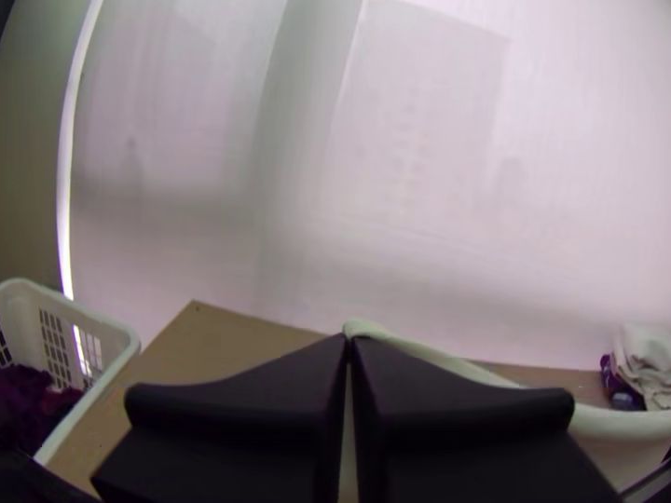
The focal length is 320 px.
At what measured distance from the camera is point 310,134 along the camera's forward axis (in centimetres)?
51.7

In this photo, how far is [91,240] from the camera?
0.587 m

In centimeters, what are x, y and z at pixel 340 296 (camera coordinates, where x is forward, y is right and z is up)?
(60.4, 0.9, -8.5)

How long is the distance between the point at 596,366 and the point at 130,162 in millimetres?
1263

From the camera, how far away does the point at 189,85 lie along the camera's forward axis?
19.21 inches

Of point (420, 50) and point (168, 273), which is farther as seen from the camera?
point (168, 273)

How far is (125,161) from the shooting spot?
1.746 ft

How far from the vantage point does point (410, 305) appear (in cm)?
60.5

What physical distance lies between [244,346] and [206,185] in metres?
0.292

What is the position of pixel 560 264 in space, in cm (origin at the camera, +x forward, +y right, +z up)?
(57.0, 48.4, -2.5)

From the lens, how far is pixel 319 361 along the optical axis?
7.3 centimetres

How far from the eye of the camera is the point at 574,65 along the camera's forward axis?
439 millimetres

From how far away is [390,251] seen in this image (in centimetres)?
57.5

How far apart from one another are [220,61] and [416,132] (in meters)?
0.370

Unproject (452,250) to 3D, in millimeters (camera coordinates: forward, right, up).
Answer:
(571, 217, 3)

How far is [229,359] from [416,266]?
0.362 metres

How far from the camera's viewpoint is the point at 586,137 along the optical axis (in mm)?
486

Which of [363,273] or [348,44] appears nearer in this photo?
[348,44]

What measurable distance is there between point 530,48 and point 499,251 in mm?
417

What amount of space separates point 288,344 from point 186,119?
43.9cm

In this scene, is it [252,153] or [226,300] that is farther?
[226,300]
